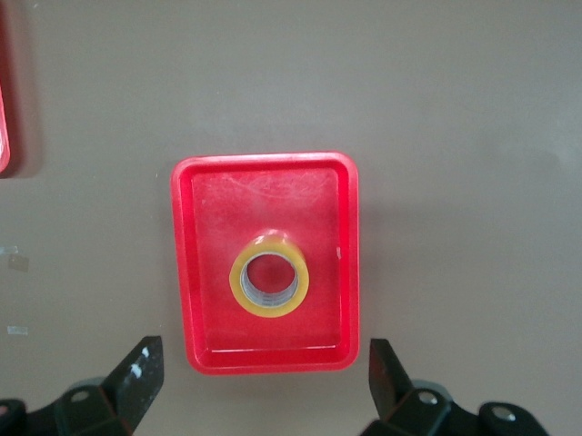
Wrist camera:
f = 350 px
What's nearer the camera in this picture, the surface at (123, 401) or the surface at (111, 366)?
the surface at (123, 401)
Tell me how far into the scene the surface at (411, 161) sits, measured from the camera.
0.520 metres
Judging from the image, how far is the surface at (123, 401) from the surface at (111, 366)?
0.542 metres
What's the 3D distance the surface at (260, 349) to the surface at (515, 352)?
0.415 metres
